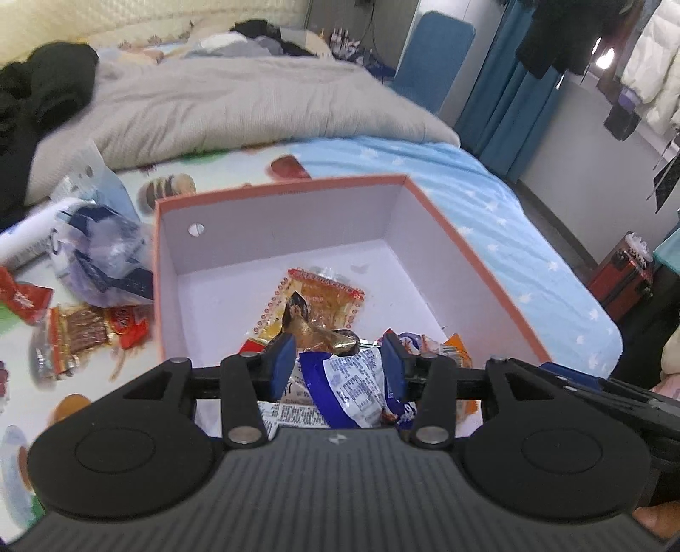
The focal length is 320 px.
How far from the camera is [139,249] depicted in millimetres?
277

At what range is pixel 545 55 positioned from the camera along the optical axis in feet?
2.71

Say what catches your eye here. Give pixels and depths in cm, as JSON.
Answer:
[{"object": "pink-rimmed box", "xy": [480, 272], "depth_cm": 30.6}]

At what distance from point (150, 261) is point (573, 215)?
7.391 ft

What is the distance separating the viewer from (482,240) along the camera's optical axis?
1.737ft

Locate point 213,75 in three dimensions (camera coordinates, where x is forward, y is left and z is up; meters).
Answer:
(0.644, 0.313, 0.477)

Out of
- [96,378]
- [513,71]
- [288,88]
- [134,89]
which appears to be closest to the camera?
[96,378]

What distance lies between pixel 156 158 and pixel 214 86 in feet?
0.78

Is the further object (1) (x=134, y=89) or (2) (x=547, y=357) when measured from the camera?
(1) (x=134, y=89)

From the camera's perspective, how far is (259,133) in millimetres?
549

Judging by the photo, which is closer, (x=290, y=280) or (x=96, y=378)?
(x=96, y=378)

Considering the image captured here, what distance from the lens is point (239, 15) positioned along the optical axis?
1.21 m

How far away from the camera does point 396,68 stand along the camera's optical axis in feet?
4.92

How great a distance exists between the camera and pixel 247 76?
0.68m

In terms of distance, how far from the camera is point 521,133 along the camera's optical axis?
1.71m

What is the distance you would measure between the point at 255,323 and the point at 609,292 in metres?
1.56

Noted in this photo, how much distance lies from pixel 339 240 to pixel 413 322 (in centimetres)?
14.6

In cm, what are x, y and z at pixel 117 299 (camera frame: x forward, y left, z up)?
(27.4, 23.4, -3.4)
